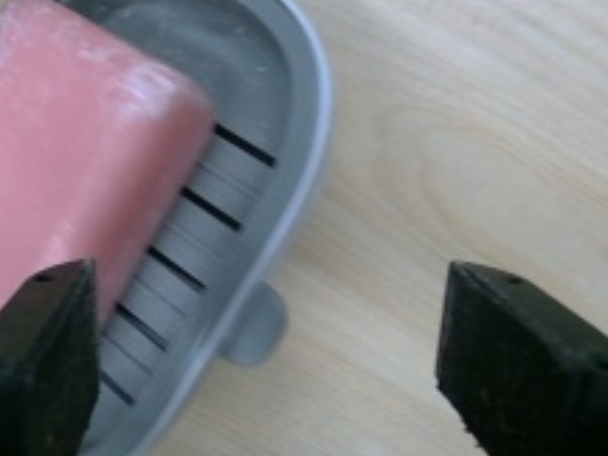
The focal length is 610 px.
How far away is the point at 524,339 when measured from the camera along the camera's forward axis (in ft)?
0.269

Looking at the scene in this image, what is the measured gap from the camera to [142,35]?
0.173 metres

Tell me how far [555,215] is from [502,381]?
124 mm

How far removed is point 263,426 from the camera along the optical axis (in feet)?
0.644

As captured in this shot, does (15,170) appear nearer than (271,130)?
Yes

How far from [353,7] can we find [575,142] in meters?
0.077

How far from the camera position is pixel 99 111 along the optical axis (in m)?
0.147

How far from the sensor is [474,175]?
0.194 meters

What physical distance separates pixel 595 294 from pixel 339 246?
8.1 centimetres

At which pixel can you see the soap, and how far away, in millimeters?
(46, 170), 149 millimeters

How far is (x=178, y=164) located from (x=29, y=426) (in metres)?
0.101

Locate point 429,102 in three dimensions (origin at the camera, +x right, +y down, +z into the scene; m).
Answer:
(0.036, -0.036, 0.189)

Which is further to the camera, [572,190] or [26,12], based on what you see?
[572,190]

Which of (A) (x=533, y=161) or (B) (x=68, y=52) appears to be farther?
(A) (x=533, y=161)

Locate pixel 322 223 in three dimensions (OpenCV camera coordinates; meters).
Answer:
(0.005, -0.001, 0.190)

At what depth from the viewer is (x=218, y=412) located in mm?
194

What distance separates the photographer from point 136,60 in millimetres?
148

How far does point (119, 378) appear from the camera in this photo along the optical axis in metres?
0.174
